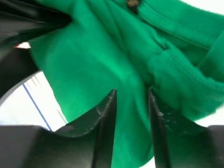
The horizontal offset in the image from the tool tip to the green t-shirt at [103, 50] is 3 centimeters left.
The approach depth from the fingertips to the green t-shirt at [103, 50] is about 5 centimeters.
